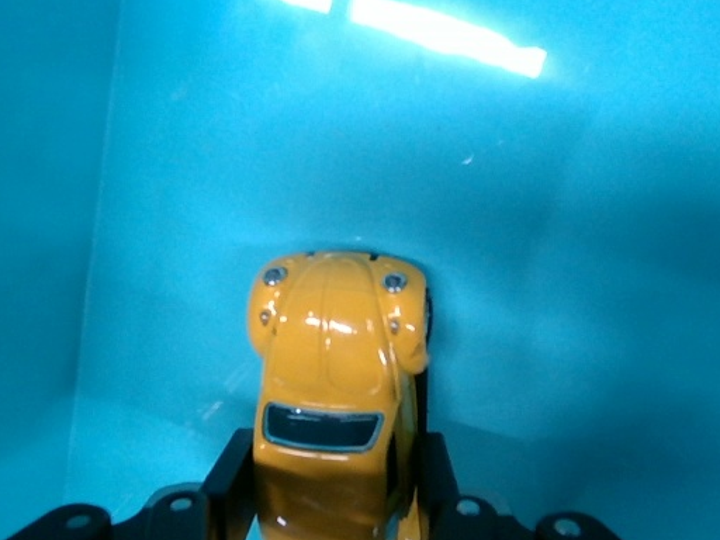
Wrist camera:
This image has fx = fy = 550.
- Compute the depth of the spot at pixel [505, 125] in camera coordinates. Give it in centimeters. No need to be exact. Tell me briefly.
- Roughly 14 cm from the viewpoint.
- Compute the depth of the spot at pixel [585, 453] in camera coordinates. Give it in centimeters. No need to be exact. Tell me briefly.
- Roughly 16 cm from the viewpoint.
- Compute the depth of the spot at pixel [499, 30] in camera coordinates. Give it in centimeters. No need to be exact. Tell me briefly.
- Roughly 13 cm from the viewpoint.
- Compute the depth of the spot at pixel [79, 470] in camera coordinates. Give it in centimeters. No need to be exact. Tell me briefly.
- Roughly 20 cm from the viewpoint.
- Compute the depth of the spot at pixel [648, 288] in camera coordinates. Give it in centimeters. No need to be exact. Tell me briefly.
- Roughly 14 cm from the viewpoint.
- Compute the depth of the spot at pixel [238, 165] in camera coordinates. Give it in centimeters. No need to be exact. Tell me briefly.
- Roughly 15 cm from the viewpoint.
